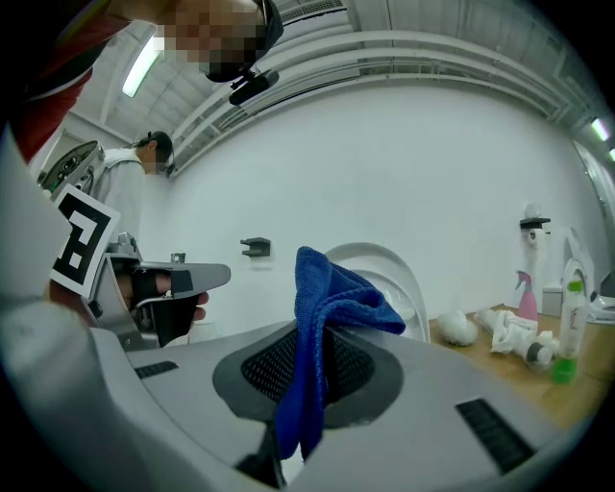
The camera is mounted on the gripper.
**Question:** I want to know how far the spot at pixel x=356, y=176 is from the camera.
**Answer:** The spot at pixel x=356, y=176 sits about 80.4 cm away.

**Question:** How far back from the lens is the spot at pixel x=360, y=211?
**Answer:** It's 75.5 cm away.

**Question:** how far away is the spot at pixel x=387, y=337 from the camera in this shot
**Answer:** Its depth is about 7.1 cm.

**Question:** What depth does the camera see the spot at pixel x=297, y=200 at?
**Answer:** Depth: 91.2 cm.

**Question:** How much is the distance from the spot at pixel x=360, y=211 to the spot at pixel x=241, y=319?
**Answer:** roughly 103.4 cm

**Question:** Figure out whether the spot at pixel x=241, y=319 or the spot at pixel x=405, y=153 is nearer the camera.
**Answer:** The spot at pixel x=405, y=153 is closer to the camera.

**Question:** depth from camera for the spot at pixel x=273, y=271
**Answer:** Around 86.9 cm.

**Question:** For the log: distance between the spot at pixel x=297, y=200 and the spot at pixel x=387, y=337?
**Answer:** approx 92.5 cm

